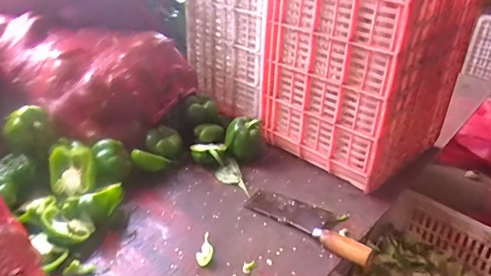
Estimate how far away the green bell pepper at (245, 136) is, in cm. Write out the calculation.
Opposite edges: (242, 116), (242, 161)
Physical span ≈ 9.7 cm
Span in pixels = 161 − 116 = 45 px
Focal length ≈ 420 px
Depth = focal length × physical span / span in pixels = 420 × 9.7 / 45 = 90.5 cm
